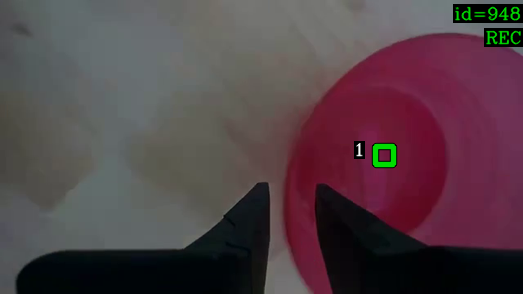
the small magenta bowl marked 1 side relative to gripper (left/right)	right
